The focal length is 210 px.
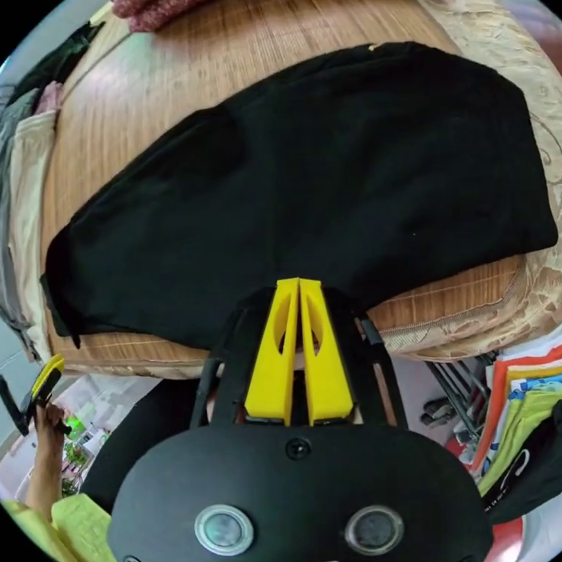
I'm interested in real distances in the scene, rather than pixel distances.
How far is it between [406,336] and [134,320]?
13.37 inches

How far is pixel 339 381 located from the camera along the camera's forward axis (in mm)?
64

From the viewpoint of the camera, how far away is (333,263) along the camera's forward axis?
18.9cm

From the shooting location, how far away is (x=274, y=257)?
0.671 ft

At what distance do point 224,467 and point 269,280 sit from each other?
0.175 meters

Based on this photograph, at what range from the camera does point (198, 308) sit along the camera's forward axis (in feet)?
0.744

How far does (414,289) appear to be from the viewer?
0.184m

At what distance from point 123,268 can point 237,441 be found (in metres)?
0.246

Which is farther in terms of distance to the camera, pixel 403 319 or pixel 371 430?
pixel 403 319

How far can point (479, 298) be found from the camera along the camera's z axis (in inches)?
6.93

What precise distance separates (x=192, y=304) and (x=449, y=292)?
29.3cm

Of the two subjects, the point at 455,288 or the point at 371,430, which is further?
the point at 455,288

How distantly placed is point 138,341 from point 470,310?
1.451 feet

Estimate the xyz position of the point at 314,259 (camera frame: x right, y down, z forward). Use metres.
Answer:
(0.031, -0.021, 0.194)

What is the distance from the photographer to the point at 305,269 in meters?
0.197

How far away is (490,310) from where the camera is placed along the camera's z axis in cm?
17.7

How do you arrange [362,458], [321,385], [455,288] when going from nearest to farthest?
[362,458], [321,385], [455,288]

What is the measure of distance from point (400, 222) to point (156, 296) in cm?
28.0

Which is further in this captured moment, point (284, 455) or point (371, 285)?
point (371, 285)

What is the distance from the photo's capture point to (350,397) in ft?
0.193

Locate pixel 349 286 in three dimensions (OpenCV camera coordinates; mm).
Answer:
(63, 4, 185)

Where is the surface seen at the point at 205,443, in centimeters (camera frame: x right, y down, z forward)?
(-2.2, 4.3, 4.4)

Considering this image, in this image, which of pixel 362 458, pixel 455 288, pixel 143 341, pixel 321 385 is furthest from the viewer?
pixel 143 341
